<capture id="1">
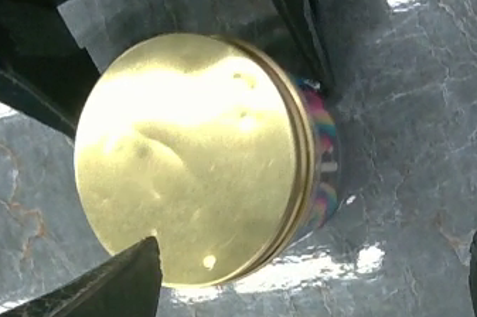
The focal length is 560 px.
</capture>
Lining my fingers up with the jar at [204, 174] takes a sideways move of 34 mm to the left.
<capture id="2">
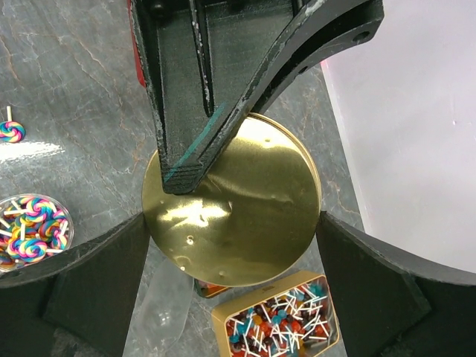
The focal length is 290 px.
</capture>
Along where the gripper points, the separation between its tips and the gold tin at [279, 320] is 45 mm.
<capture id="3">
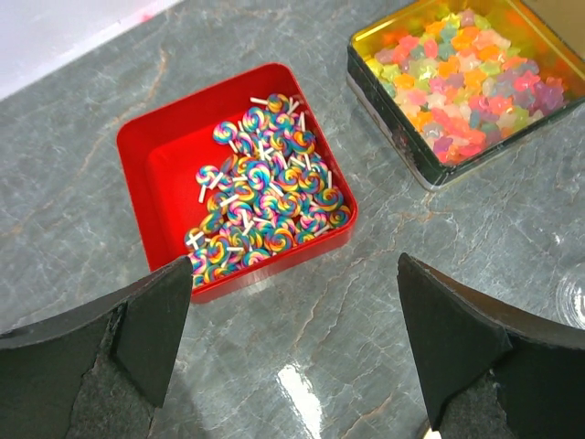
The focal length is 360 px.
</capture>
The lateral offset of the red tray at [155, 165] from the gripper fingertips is 155 mm to the left.
